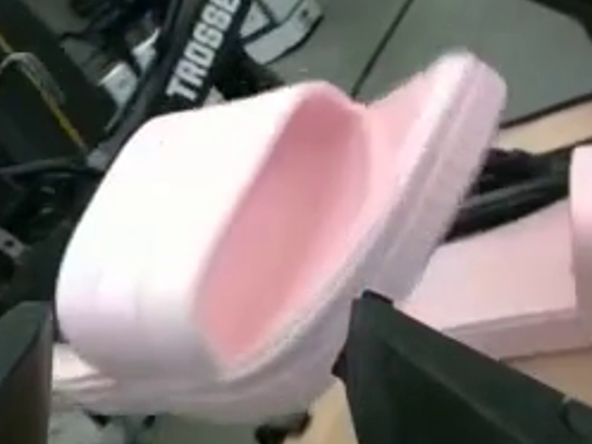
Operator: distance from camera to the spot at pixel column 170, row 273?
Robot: 22.0 cm
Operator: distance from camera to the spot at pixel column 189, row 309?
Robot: 21.4 cm
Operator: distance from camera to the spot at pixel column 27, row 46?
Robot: 252.9 cm
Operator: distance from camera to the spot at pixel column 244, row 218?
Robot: 22.2 cm
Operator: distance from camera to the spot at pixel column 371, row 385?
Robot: 10.0 cm
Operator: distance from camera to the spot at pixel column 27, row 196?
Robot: 40.4 cm
